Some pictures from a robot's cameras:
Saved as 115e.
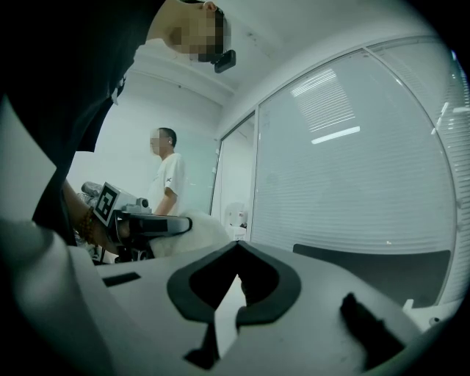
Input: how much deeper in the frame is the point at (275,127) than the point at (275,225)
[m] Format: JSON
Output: {"answer_m": 0.168}
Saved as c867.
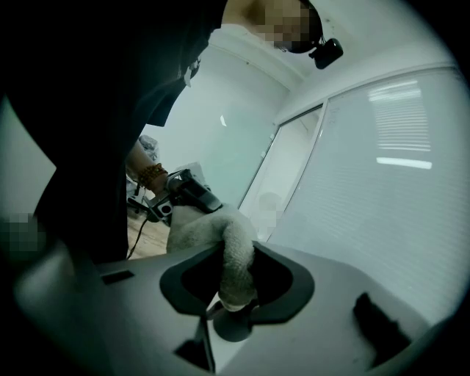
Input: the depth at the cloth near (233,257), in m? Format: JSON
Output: {"answer_m": 0.081}
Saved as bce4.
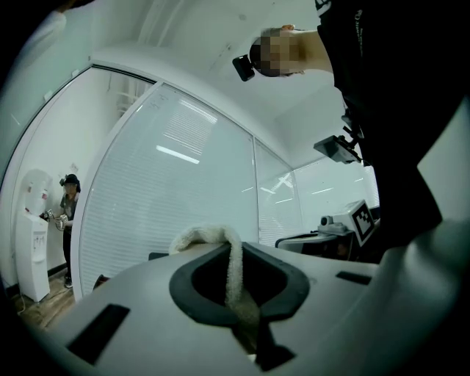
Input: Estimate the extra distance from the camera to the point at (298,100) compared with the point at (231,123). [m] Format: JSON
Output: {"answer_m": 0.212}
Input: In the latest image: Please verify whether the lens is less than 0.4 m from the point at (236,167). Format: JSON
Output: {"answer": false}
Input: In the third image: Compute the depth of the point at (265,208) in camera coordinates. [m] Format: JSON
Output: {"answer_m": 1.125}
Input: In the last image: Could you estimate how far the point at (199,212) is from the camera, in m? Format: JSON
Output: {"answer_m": 0.697}
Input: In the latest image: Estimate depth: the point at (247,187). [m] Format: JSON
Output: {"answer_m": 1.029}
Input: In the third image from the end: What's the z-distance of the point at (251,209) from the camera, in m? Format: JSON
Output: {"answer_m": 0.916}
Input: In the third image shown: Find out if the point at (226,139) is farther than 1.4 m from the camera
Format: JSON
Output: {"answer": false}
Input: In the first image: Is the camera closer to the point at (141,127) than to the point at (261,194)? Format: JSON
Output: {"answer": false}
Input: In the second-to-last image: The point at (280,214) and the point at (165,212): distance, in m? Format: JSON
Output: {"answer_m": 0.816}
